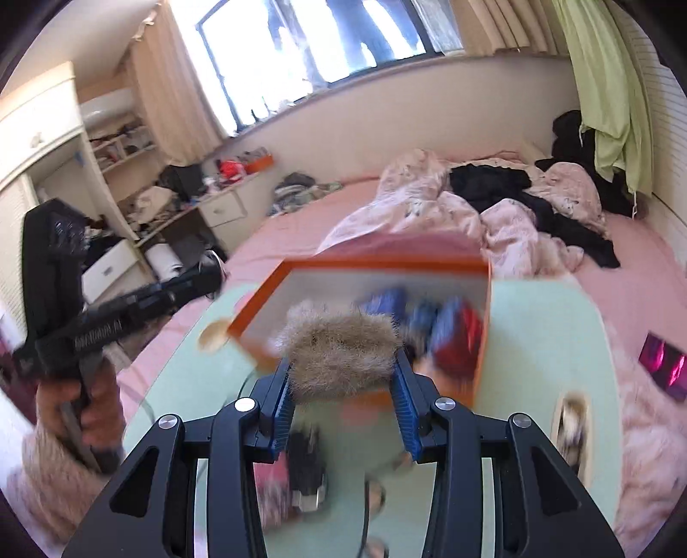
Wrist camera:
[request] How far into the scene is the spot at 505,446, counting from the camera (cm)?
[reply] 4.9 centimeters or so.
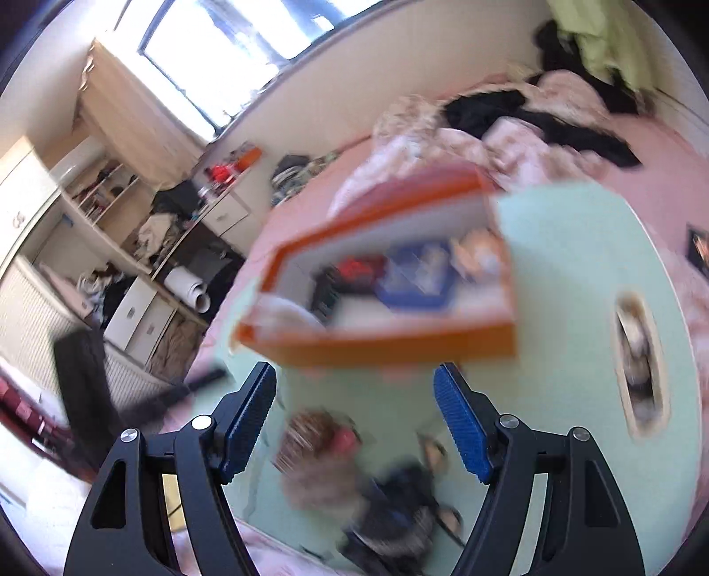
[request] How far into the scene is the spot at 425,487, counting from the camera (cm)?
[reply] 14.6 centimeters or so.
